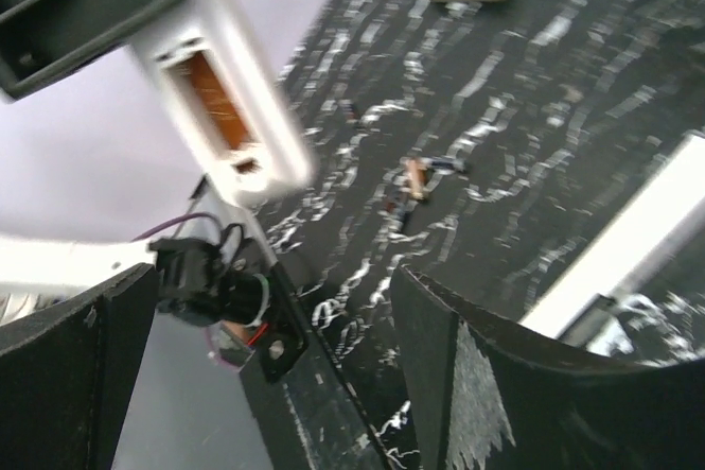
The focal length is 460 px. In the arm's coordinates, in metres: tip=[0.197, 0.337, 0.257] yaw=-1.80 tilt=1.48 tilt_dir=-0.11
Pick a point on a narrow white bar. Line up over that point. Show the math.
Narrow white bar: at (695, 184)
Spot straight below the gripper: (578, 378)
Gap right in the image ≈ 0.099 m
Gap up in the image ≈ 0.082 m
Image right, in the arm's axes = (cos(yaw), sin(yaw)) = (cos(-1.80), sin(-1.80)) = (-0.227, -0.974)
Image up, in the arm's axes = (-sin(yaw), cos(yaw)) = (0.974, -0.227)
Move = gap right × image right + gap up × image up = 0.099 × (-0.227, -0.974) + 0.082 × (0.974, -0.227) = (0.057, -0.115) m
New position = tip + move = (0.197, 0.337) + (0.057, -0.115) = (0.254, 0.222) m
Distance to move = √(0.057² + (-0.115)²) = 0.128 m
Lined up before moving (within 0.02 m)? 0.128 ≥ 0.02, so no
